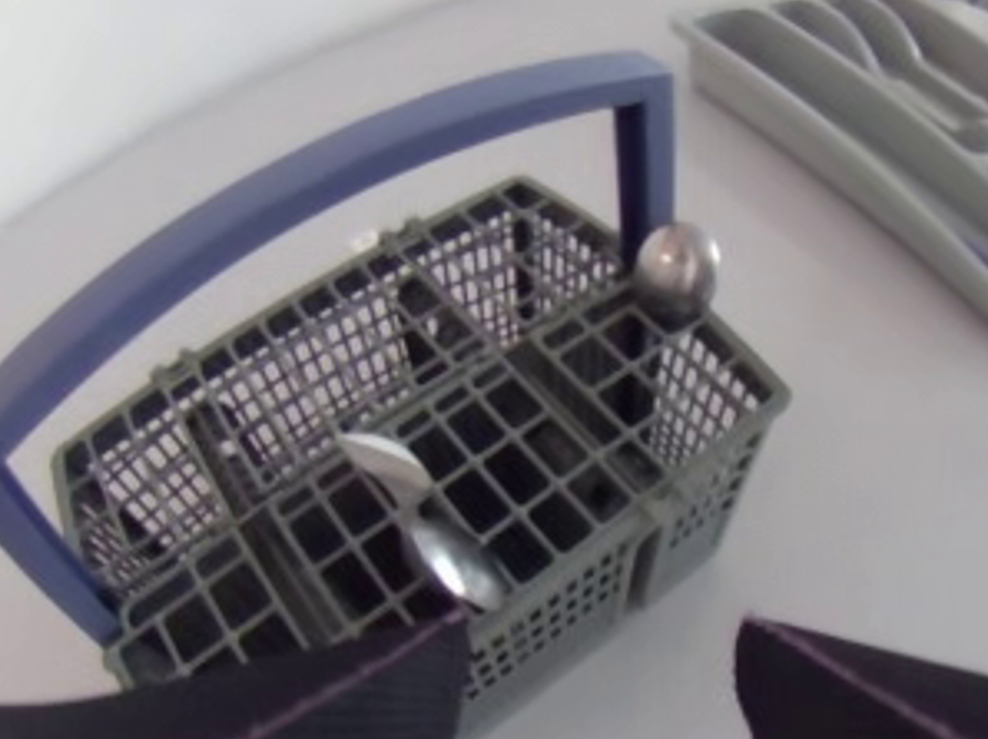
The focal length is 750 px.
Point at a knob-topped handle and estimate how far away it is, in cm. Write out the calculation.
Location: (684, 260)
Edges: (654, 319), (698, 230)
Size in pixels = sqrt((698 - 654)^2 + (319 - 230)^2) = 99 px
Real size: about 3.3 cm
Depth = focal length * real size / size in pixels = 750 * 3.3 / 99 = 25.0 cm
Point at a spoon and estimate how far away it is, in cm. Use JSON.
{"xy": [422, 531], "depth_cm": 18.4}
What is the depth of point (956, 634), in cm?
31.8
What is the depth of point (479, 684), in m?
0.23
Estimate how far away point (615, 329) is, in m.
0.25
